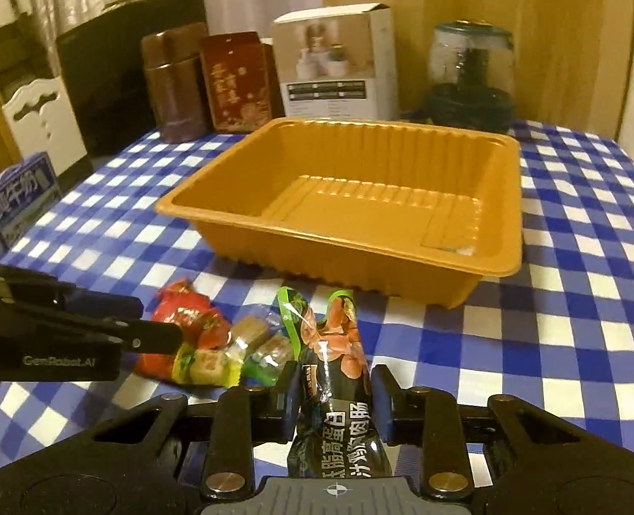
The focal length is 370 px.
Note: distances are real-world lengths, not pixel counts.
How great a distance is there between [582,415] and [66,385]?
359 mm

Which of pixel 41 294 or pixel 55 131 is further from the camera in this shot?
pixel 55 131

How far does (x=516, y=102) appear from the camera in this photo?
52.4 centimetres

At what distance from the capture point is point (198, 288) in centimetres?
31.1

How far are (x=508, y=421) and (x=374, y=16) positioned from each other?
47.2 cm

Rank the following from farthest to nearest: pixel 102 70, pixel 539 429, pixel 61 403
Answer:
1. pixel 102 70
2. pixel 61 403
3. pixel 539 429

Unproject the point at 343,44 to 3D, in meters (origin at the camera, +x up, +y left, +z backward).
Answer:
(0.265, -0.029, -0.418)

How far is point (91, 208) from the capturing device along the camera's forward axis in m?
0.455

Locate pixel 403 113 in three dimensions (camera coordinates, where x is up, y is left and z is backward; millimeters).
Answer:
(238, -138, -580)

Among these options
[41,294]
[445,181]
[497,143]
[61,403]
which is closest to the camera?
[41,294]

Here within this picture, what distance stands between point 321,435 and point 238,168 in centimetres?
30.4

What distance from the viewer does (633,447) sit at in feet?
0.471

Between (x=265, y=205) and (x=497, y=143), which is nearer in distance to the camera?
(x=497, y=143)

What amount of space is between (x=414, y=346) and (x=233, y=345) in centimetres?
11.7

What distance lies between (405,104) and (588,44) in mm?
336

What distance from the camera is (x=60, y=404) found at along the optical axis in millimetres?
220

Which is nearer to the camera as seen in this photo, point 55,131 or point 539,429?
point 539,429

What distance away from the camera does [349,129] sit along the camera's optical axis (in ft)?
1.294

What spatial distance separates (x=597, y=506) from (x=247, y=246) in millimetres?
281

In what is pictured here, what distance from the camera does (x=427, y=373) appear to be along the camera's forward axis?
218mm

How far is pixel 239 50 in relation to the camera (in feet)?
1.620

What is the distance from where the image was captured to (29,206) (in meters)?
0.753

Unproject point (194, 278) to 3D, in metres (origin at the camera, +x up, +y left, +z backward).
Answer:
(-0.017, 0.108, -0.322)
